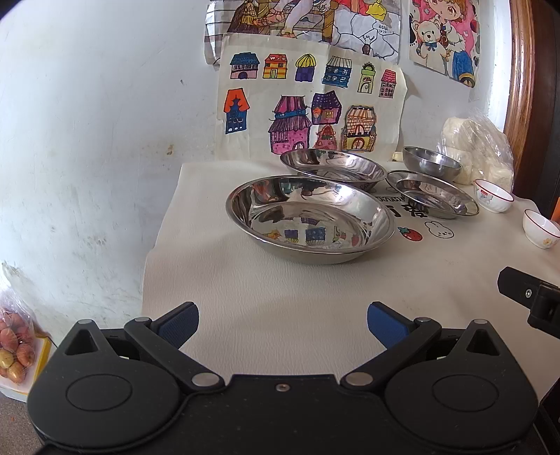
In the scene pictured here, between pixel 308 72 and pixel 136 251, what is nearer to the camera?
pixel 308 72

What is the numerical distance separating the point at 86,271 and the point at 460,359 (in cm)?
68.3

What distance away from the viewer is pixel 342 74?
406 mm

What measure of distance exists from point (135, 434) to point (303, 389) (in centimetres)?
4.1

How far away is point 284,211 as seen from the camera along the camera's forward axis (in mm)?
281

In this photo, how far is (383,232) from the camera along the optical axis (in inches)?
9.08

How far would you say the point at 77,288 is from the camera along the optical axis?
512 mm

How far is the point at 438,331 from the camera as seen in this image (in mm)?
79

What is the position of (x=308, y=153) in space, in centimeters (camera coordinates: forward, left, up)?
(41.7, -4.2, 14.5)

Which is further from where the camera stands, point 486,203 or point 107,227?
point 107,227

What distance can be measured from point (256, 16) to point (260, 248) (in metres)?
0.39

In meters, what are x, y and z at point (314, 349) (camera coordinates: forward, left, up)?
(0.160, -0.021, -0.070)

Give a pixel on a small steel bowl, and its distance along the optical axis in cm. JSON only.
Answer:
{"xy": [431, 163], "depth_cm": 39.1}

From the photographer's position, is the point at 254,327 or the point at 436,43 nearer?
the point at 254,327

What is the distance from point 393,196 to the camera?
36.8 centimetres

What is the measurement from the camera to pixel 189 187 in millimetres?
353

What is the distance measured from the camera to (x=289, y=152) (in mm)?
407
